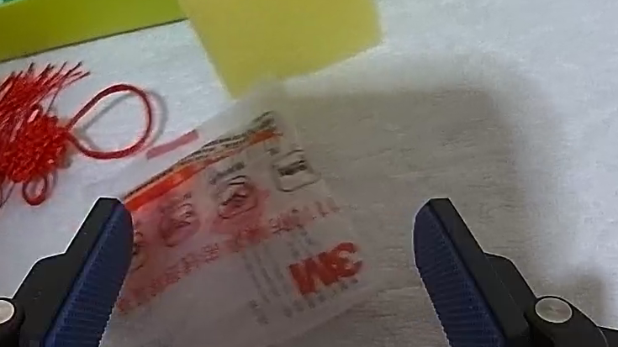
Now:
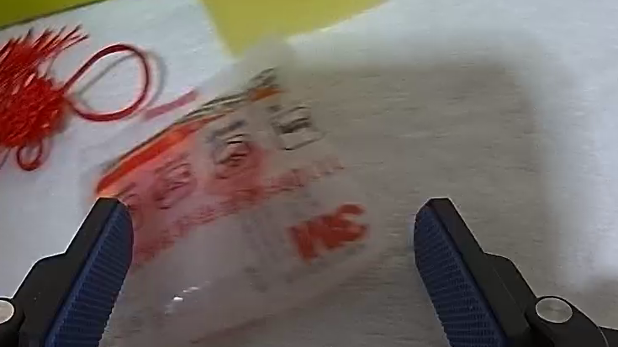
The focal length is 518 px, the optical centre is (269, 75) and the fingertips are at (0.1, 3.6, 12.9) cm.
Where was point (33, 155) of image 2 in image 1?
[38, 190]
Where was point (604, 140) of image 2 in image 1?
[589, 179]
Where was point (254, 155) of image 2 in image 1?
[255, 196]
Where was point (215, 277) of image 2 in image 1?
[220, 311]
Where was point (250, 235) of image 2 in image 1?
[252, 272]
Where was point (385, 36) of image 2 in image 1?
[378, 78]
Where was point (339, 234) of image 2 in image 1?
[335, 271]
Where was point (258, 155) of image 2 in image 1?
[259, 196]
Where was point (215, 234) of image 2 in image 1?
[219, 271]
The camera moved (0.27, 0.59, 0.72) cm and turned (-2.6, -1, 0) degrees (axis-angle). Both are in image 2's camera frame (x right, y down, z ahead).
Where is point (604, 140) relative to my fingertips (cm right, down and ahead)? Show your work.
Match in image 1: (589, 179)
Lens distortion: too large to triangulate
Estimated depth ≈ 11.6 cm
Right of the camera ≈ 8.9 cm
Down from the camera ≈ 1.7 cm
Offset = (right, down, depth) - fingertips = (8.9, 1.7, 11.6) - (0.1, 3.6, 12.9) = (8.8, -1.9, -1.3) cm
Between the fingers? no
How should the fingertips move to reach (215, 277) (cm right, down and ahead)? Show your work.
Match in image 1: (220, 311)
Lens distortion: large, but it mostly cancels out here
With the camera's turn undone = (220, 311) rotated by (2.6, 1, 0) degrees = (230, 283)
Parallax in x = 230 - 215 = 15 px
Pixels from centre = 230 - 269 = -39 px
Depth = (focal length · move right - pixels from centre · move ahead) / parallax = (518 · 0.27 - (-39) · 0.72) / 15 = (139.86 - (-28.08)) / 15 = 167.94 / 15 = 11.2 cm
Right of the camera ≈ -1.2 cm
Down from the camera ≈ 4.6 cm
Offset = (right, down, depth) - fingertips = (-1.2, 4.6, 11.2) - (0.1, 3.6, 12.9) = (-1.3, 1.0, -1.7) cm
Between the fingers? yes
